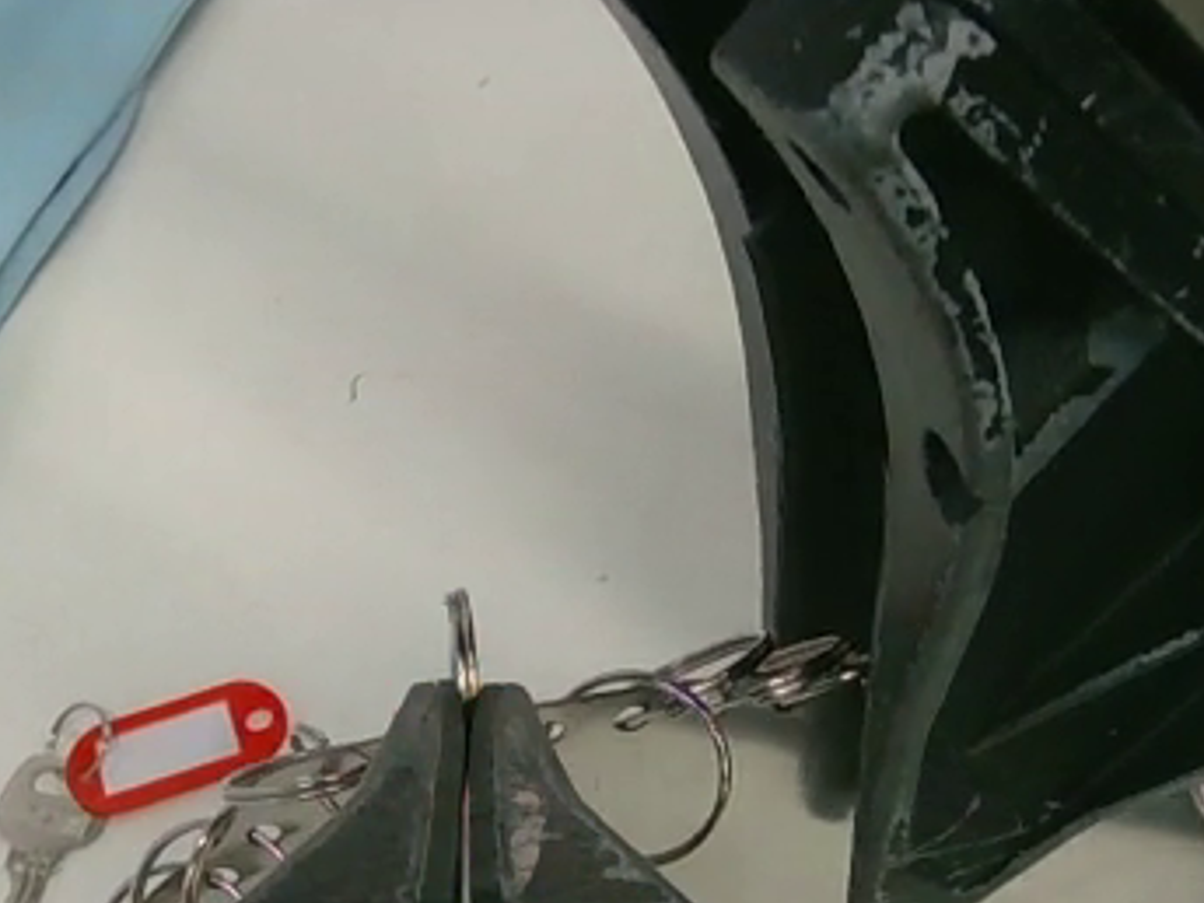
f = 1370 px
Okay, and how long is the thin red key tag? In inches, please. 1.9
